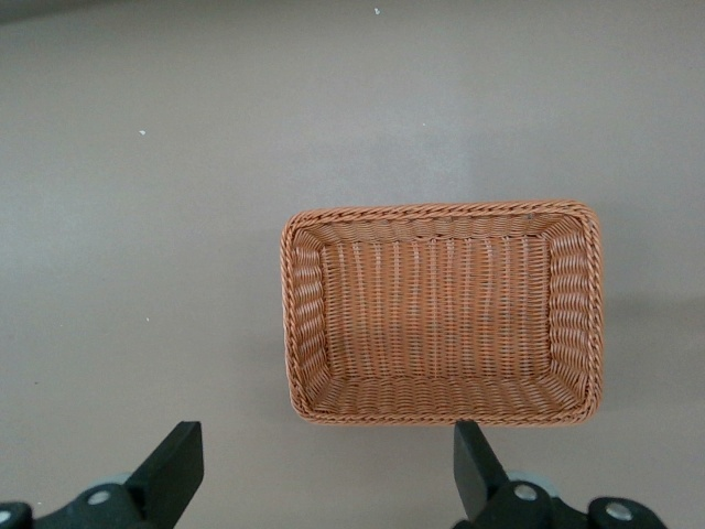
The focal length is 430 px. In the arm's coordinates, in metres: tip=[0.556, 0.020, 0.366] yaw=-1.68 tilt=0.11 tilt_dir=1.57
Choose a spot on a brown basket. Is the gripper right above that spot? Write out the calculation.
Brown basket: at (441, 309)
Going straight down, the gripper lands at: (381, 290)
Gap right in the image ~ 0.072 m
Gap up in the image ~ -0.022 m
Image right, in the arm's axes = (cos(yaw), sin(yaw)) = (cos(-1.68), sin(-1.68)) = (-0.109, -0.994)
Image up, in the arm's axes = (-sin(yaw), cos(yaw)) = (0.994, -0.109)
Move = gap right * image right + gap up * image up = 0.072 * (-0.109, -0.994) + (-0.022) * (0.994, -0.109) = (-0.030, -0.069) m
Goal = tip + move = (0.556, 0.020) + (-0.030, -0.069) = (0.526, -0.049) m
Length of the move = sqrt((-0.030)**2 + (-0.069)**2) = 0.075 m
Lined up (within 0.02 m)? 0.075 >= 0.02, so no
